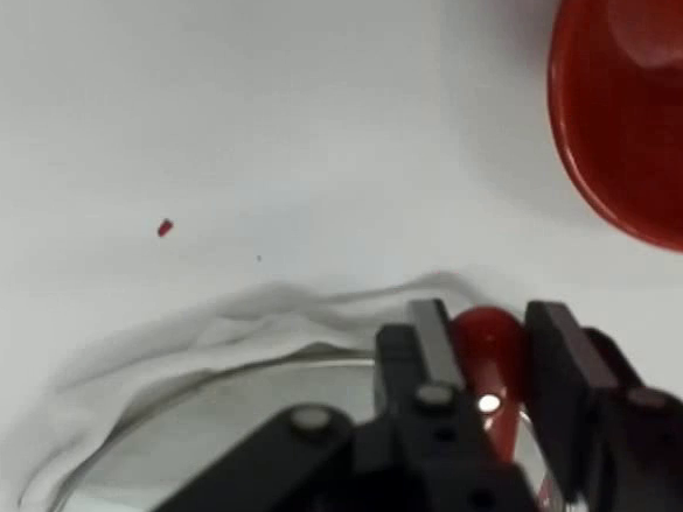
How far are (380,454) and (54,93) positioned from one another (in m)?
0.188

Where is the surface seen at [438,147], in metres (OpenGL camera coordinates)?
(0.034, 0.038, -0.302)

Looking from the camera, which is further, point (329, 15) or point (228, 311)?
point (228, 311)

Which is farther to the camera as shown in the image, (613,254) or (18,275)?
(613,254)

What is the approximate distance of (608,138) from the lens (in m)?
0.287

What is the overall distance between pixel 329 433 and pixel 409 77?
0.622 ft

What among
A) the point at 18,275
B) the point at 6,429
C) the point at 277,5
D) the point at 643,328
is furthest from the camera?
the point at 643,328

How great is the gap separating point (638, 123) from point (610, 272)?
7.8 cm

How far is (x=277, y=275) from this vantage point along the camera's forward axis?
323 millimetres

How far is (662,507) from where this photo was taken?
0.338 feet

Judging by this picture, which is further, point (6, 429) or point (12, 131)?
point (6, 429)

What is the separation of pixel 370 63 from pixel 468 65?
1.32 inches

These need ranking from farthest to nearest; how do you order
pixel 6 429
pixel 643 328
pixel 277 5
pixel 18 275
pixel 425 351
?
pixel 643 328 > pixel 6 429 > pixel 18 275 > pixel 277 5 > pixel 425 351

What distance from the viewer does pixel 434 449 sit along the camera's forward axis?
11.5cm

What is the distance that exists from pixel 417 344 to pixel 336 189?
0.158 m

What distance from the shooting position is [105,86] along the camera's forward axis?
0.266 m

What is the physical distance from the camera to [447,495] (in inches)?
3.89

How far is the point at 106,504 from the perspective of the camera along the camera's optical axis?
1.177ft

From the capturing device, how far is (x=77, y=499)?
35.5 cm

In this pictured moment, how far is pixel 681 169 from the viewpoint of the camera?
11.61 inches

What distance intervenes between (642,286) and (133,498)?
23.3 centimetres

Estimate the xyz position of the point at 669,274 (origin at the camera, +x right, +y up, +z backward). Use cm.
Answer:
(13.8, -0.8, -36.2)

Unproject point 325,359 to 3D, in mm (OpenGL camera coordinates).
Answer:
(-7, -42, -346)
